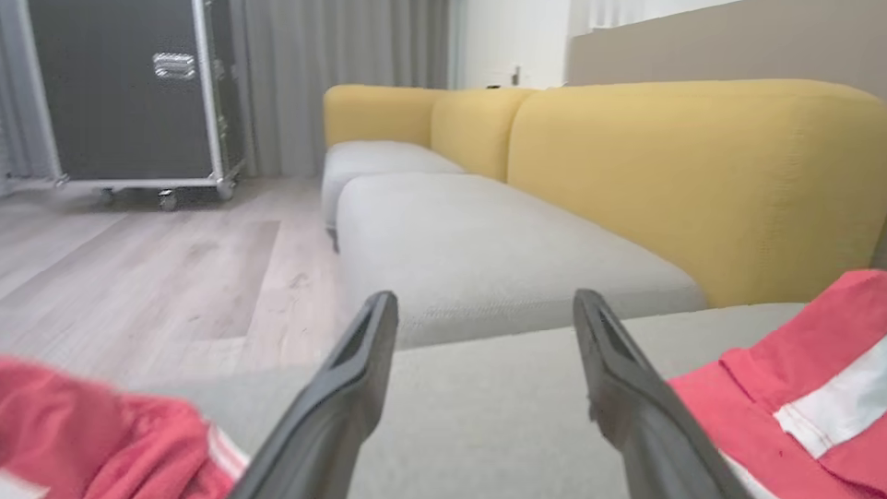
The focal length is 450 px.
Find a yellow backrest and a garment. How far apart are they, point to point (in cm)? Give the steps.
Yellow backrest: at (734, 172), depth ≈ 77.2 cm
Garment: at (115, 467), depth ≈ 23.8 cm
Offset across the image ≈ 69.3 cm
Depth offset = 77.2 - 23.8 = 53.4 cm
Total distance = √(offset across the image² + depth offset²) = √(69.3² + 53.4²) = 87.5 cm
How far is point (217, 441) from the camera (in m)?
0.29
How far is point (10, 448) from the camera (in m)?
0.22
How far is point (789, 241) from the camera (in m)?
0.74
